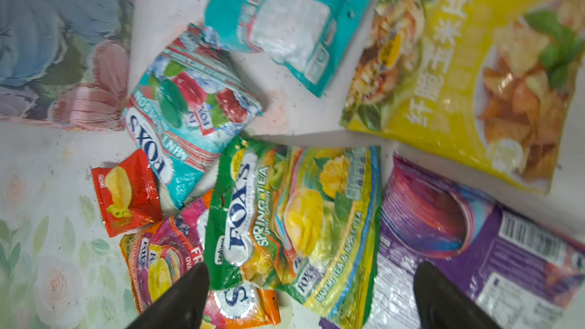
If a person has spotted the yellow packet at <462, 87>, is looking rightward in the picture the right advice for finding the red packet at <125, 186>?
No.
Which way, right or left in the camera's view, would the purple snack packet at <516, 266> move if kicked on the side turned away from the red packet at <125, 186>?
Left.
Plotting raw top-origin pixel (x, y) centers on a standard y-up chart, which point sits nearer the chart's top, the red packet at <125, 186> or the yellow packet at <462, 87>?
The red packet.
Would a small pan to the right move the purple snack packet at <516, 266> closer to the edge of the picture?
No.
Picture a shutter sliding down over the image from the top. Which gets covered first: the yellow packet at <462, 87> or the red packet at <125, 186>?
The yellow packet.
